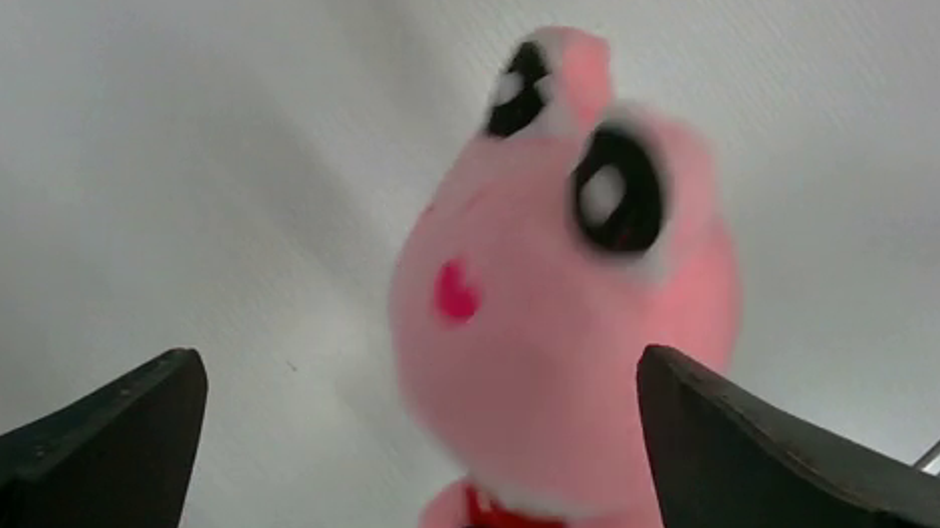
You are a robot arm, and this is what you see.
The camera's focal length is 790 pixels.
- Tell me which way, left or right, the TCP should go for the pink toy. Answer in a sentence.
- For the pink toy, it's right.
